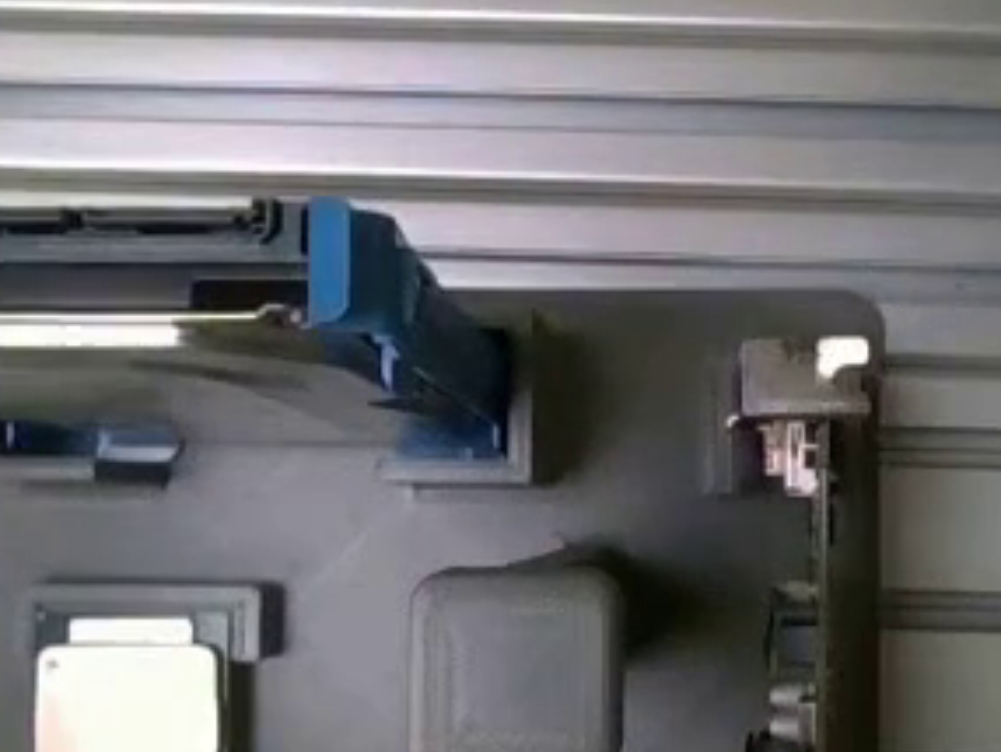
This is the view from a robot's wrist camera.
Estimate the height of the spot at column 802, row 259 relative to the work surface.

Around 0.0 cm.

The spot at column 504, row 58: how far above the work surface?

Around 0.0 cm.

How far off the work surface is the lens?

Around 33.5 cm.

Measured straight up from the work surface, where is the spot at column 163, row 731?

Around 2.2 cm.

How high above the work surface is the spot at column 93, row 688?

Around 2.2 cm.

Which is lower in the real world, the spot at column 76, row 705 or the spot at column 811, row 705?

The spot at column 76, row 705.

